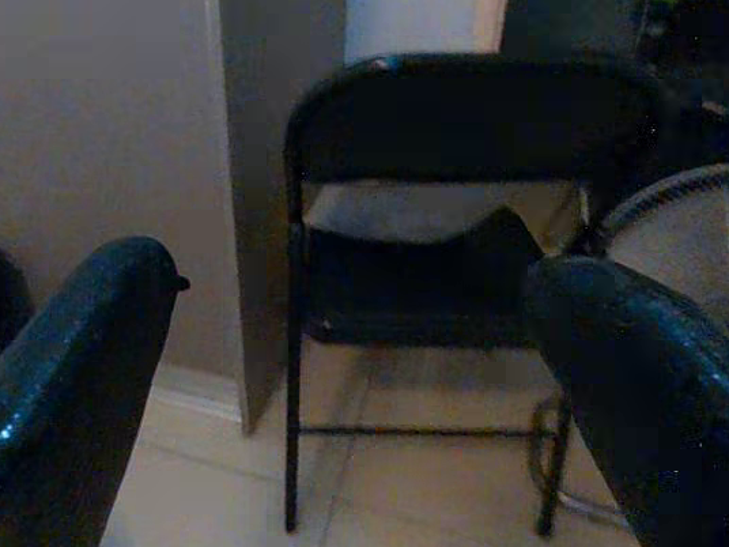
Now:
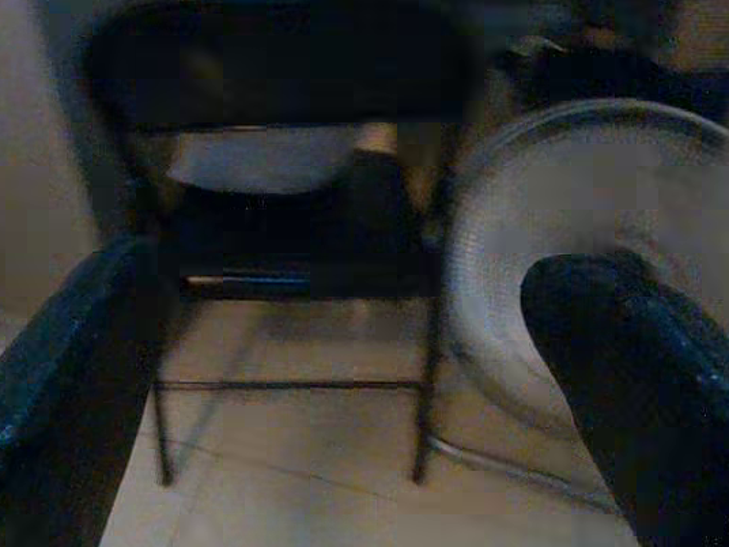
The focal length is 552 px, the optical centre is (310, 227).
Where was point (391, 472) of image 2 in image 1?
[516, 525]
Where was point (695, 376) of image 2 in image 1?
on the gripper
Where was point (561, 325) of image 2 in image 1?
on the gripper
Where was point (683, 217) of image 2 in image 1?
out of view
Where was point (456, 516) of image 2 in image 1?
out of view
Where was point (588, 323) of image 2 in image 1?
on the gripper
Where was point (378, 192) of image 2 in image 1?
[505, 244]
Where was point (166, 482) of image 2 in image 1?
[292, 527]
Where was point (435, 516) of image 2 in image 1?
out of view
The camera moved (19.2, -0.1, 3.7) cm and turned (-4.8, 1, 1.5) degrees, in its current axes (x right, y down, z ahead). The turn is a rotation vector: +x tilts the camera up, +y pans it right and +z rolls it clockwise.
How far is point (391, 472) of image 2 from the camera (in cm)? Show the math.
Match in image 1: (516, 525)
Lens distortion: small
Without the rotation = (516, 525) rotated by (4.8, -1, -1.5) degrees = (504, 461)
Parallax in x = 504 - 391 = 113 px
Pixels from centre = 504 - 310 = 194 px
Depth = (focal length · move right - pixels from centre · move ahead) / parallax = (552 · 19.2 - 194 · 3.7) / 113 = (10598.4 - 717.8) / 113 = 9880.6 / 113 = 87.4 cm
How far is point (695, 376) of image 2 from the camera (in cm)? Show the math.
Match in image 1: it moves with the camera, so can't triangulate
Estimated depth ≈ 6.6 cm
